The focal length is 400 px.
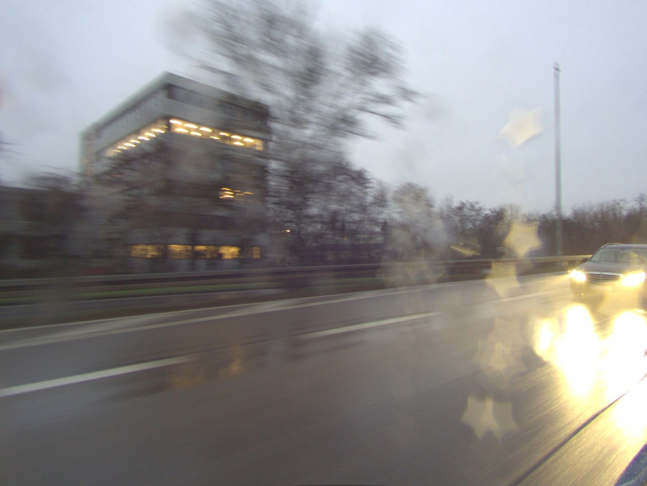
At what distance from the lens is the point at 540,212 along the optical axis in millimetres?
33397

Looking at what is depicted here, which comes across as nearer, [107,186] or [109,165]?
[107,186]

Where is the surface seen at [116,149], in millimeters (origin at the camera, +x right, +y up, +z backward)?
(-15427, 6732, -30771)

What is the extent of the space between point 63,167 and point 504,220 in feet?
189

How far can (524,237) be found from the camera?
63.3 metres

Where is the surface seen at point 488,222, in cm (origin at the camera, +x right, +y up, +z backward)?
(2343, 283, -5567)

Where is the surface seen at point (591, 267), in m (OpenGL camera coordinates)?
(7.16, -0.62, -10.40)

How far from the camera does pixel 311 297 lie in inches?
415

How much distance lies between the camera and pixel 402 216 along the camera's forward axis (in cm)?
4396

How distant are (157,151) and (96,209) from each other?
13234 millimetres

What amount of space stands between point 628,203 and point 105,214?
4853 cm

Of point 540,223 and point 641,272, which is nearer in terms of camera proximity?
point 641,272

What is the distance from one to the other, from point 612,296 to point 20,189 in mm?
28418

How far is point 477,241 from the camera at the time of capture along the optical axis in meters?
55.1

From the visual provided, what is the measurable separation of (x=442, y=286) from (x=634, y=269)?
5.13m

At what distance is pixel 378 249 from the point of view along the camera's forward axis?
140 feet

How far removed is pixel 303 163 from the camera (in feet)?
44.8

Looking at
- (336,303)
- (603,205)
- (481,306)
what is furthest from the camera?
(603,205)

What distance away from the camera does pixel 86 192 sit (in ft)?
95.3

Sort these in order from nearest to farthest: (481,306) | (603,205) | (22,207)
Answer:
(481,306), (22,207), (603,205)

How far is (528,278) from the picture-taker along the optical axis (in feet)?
51.0

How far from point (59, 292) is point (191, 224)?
23.5m
